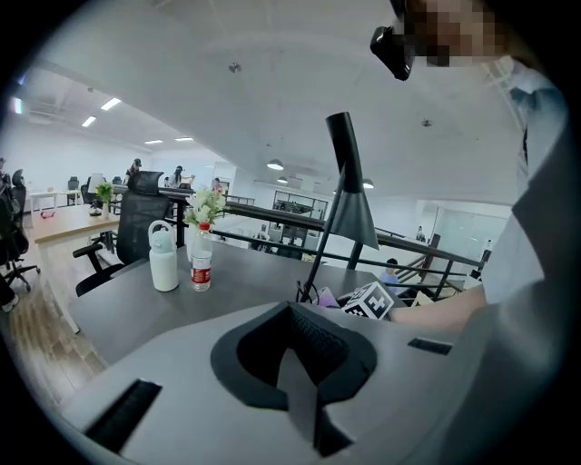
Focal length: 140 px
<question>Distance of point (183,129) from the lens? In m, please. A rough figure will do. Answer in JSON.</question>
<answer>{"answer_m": 1.9}</answer>
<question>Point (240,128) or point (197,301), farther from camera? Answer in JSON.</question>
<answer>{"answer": "point (240,128)"}</answer>
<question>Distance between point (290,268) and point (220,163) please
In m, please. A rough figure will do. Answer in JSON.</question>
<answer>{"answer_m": 5.5}</answer>
